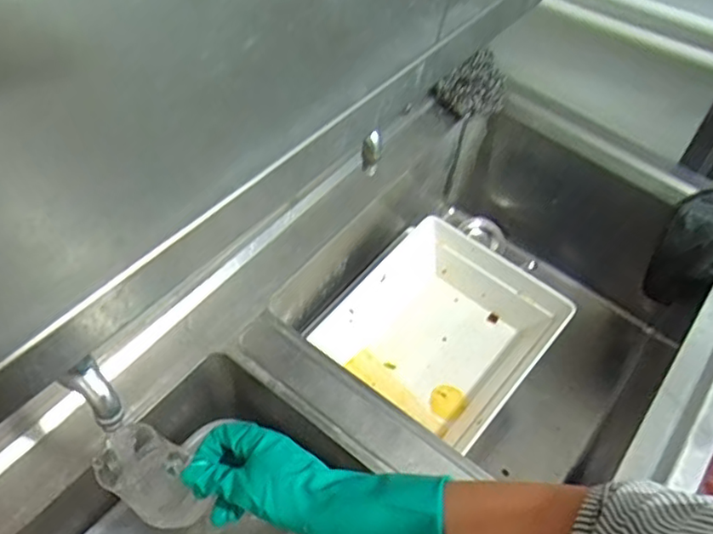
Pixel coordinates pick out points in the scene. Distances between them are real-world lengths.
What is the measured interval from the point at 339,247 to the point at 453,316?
0.695 feet

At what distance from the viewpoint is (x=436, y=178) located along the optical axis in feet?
3.733

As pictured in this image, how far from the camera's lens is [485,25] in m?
0.926

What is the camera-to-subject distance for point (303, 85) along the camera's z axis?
0.365 meters

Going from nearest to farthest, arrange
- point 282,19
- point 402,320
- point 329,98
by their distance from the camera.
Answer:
point 329,98 → point 282,19 → point 402,320

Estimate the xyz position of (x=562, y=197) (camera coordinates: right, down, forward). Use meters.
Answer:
(0.354, -0.119, 1.100)

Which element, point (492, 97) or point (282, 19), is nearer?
point (282, 19)

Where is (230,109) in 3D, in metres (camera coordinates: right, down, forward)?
(-0.068, -0.085, 0.345)

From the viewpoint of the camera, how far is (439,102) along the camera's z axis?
101.4 centimetres

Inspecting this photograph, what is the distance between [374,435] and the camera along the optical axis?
0.667 m

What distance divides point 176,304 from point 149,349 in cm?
6.8

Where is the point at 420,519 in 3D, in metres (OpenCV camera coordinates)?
(0.047, 0.183, 0.464)

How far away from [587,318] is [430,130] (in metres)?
0.438

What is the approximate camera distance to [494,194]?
4.006 feet

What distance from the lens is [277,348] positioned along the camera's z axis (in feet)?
2.352

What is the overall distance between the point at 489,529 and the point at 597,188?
0.725 m

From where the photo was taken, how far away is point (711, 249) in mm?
880

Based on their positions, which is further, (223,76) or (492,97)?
(492,97)

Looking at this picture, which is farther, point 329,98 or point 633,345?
point 633,345

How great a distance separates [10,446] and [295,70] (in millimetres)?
486

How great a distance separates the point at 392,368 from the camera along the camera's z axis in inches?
36.94

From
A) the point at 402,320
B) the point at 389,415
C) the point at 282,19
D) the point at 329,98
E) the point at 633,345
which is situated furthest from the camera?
the point at 633,345

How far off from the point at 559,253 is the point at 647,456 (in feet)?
1.883
